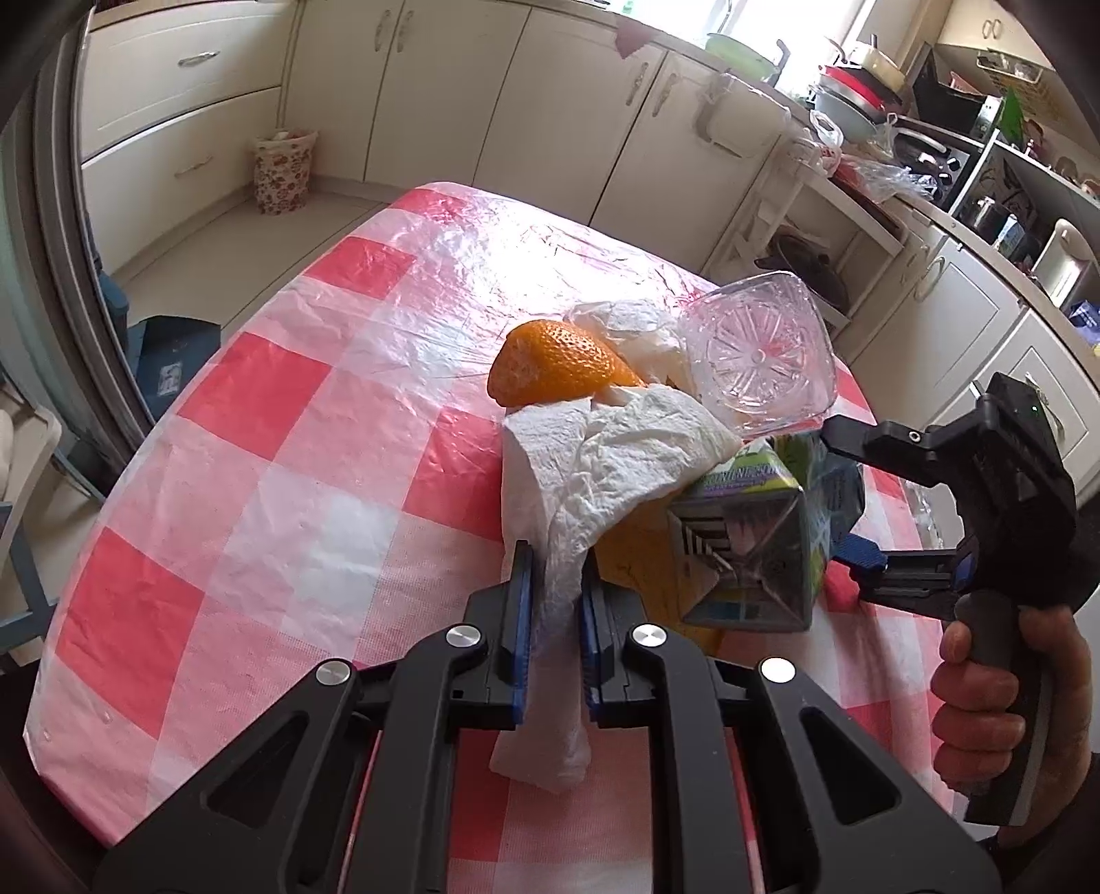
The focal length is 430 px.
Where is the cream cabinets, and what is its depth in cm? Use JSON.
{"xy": [447, 89], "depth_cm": 83.2}
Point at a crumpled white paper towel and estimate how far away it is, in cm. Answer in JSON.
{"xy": [606, 468], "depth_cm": 10.9}
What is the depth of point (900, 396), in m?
0.706
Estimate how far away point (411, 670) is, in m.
0.065
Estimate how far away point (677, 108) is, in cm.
79.3
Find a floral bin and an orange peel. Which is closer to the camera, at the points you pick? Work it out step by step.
Floral bin: pixel (281, 172), depth: about 86.0 cm
Orange peel: pixel (550, 364), depth: about 14.0 cm
Comparison: 14.0 < 86.0
Closer to the camera: orange peel
